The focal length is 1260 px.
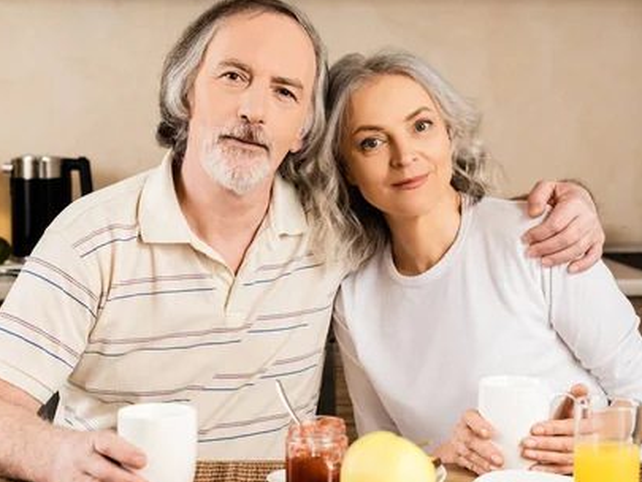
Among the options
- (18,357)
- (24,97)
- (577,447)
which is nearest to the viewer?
(577,447)

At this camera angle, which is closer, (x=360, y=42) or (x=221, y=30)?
(x=221, y=30)

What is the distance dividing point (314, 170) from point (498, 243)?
0.32 m

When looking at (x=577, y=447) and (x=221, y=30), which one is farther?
(x=221, y=30)

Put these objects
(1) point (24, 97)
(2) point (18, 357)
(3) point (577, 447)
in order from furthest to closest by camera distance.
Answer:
(1) point (24, 97), (2) point (18, 357), (3) point (577, 447)

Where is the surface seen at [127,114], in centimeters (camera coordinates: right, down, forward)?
(-51, -33, 335)

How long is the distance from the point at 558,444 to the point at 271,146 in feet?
2.29

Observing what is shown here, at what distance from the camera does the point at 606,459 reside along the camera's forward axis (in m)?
1.23

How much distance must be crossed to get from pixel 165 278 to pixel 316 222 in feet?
0.88

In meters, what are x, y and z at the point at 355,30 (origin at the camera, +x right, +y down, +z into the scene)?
(0.09, -0.55, 3.34)

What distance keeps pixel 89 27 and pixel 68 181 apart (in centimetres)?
42

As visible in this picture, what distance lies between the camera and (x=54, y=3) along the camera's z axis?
10.9 feet

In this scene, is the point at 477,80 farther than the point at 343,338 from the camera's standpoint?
Yes

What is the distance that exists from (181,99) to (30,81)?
136 cm

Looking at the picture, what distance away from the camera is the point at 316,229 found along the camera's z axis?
203cm

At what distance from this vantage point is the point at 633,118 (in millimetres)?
3407

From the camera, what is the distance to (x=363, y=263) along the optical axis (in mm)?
2069

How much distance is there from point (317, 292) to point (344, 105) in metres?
0.30

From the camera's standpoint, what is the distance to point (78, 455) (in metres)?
1.40

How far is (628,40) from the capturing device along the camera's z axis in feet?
11.1

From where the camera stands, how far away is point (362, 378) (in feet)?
6.63

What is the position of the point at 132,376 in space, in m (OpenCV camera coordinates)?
(-0.29, 0.21, 1.93)

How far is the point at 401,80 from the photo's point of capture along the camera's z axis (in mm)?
1978
